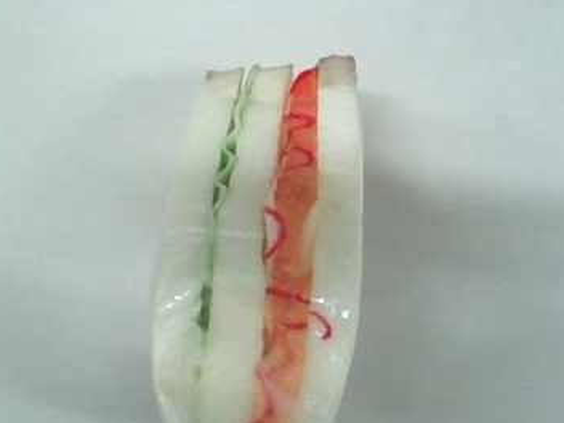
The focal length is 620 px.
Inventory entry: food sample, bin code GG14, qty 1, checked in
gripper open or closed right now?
Can't tell, no gripper in view.
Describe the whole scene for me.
A layered sandwich in clear plastic wrap is seen against a plain pale grey-white background, running off the bottom of the frame. It has three white bread-like layers with brownish ends, a wavy green filling on one side and an orange-red filling with thin red squiggles on the other. Nothing else is visible around it.
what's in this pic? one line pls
A plastic-wrapped sandwich with green and orange-red fillings against a plain pale background.
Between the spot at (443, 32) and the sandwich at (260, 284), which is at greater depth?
the spot at (443, 32)
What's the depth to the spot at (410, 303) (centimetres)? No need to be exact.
~25 cm
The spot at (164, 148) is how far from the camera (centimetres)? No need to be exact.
~25 cm
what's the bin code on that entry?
The bin code is GG14.
